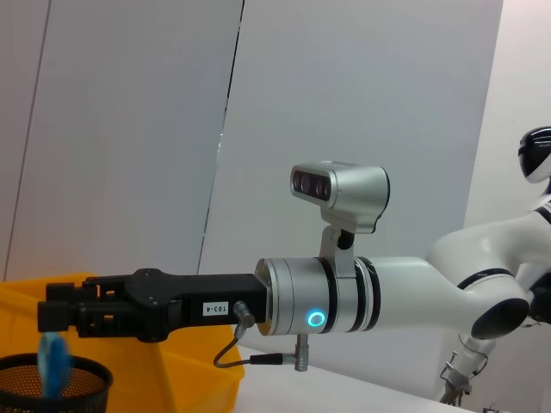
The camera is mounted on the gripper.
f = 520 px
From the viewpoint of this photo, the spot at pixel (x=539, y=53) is 2403 mm away.
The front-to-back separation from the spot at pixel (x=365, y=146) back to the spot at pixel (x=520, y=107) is 1604 mm.
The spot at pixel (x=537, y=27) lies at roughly 2415 mm from the camera.
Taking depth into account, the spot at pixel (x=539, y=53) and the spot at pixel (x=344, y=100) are 2000 mm apart.
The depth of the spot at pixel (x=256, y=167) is 861 mm.
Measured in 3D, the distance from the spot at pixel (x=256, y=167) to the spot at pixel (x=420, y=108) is 271 mm.
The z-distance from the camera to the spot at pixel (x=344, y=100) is 823 mm.
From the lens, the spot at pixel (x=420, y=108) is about 791 mm away.
